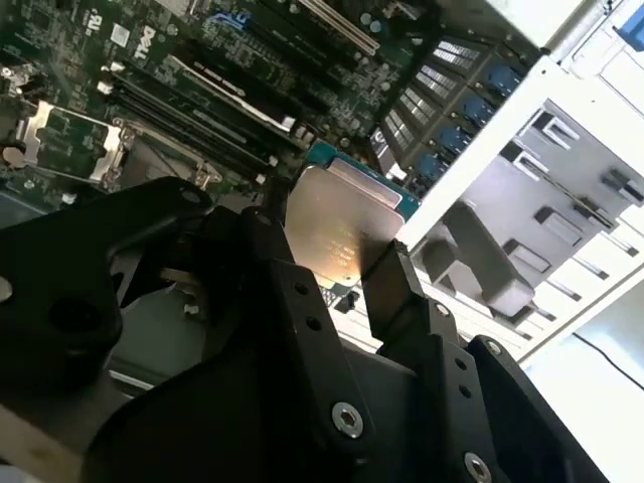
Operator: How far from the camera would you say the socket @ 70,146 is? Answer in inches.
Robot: Maybe 14.0 inches.
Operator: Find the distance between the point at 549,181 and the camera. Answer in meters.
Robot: It's 0.395 meters away.
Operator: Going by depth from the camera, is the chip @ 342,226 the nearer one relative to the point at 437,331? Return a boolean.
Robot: false
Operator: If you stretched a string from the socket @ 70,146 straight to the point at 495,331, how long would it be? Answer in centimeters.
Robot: I'd say 52.3 centimeters.
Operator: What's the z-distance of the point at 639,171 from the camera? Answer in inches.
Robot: Approximately 15.9 inches.
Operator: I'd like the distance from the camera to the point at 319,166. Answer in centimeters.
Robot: The camera is 13.2 centimeters from the point at 319,166.
